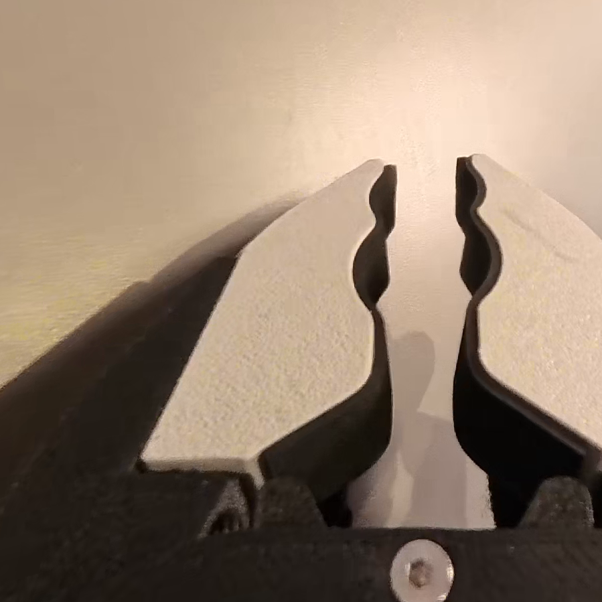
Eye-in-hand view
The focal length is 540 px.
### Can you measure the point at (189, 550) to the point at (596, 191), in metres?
0.234 metres

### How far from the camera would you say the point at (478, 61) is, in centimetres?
19.1 centimetres

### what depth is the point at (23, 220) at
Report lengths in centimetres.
11.7 centimetres

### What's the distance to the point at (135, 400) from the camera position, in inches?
3.2 inches

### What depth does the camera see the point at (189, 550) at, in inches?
2.4 inches

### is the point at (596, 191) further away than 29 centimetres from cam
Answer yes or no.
no

